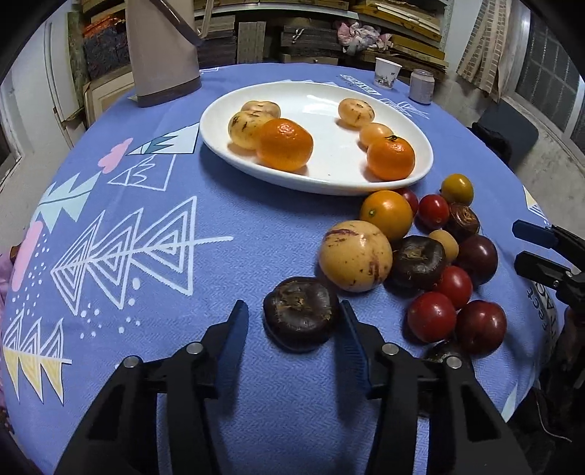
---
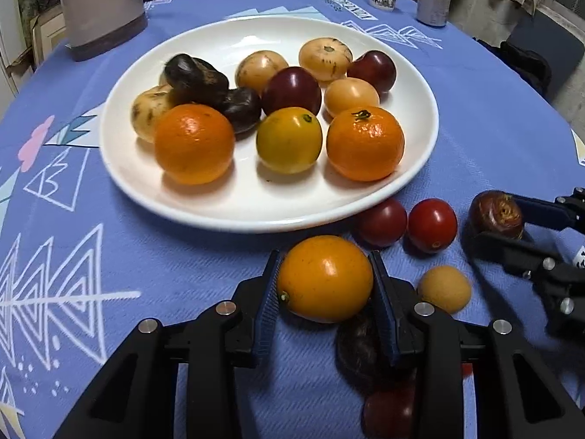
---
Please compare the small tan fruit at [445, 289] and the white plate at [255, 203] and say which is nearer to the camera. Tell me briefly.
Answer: Going with the small tan fruit.
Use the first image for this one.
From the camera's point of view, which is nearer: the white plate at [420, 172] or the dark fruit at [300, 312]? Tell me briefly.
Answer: That's the dark fruit.
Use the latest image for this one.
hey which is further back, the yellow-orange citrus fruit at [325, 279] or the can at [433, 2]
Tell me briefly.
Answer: That's the can.
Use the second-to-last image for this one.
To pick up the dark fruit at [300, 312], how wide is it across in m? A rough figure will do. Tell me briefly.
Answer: Around 0.04 metres across.
